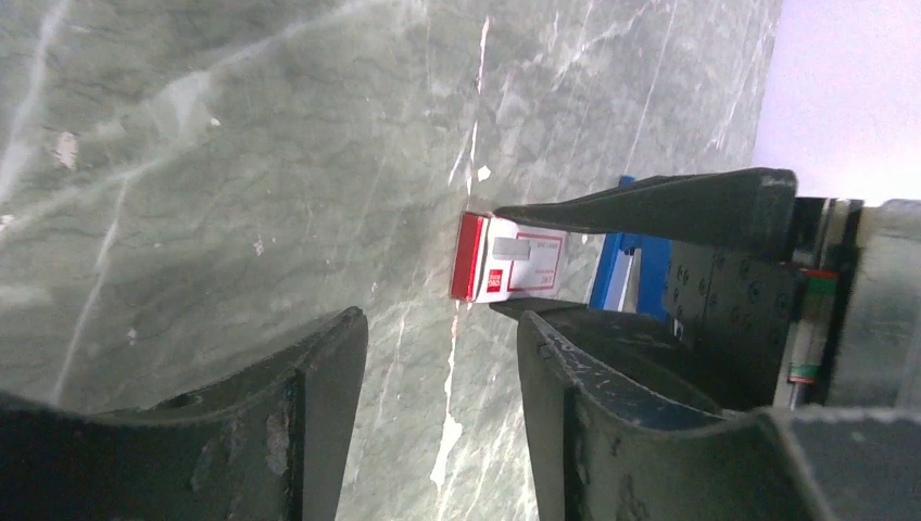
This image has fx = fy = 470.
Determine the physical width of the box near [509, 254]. 35 mm
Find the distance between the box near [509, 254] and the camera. 209 mm
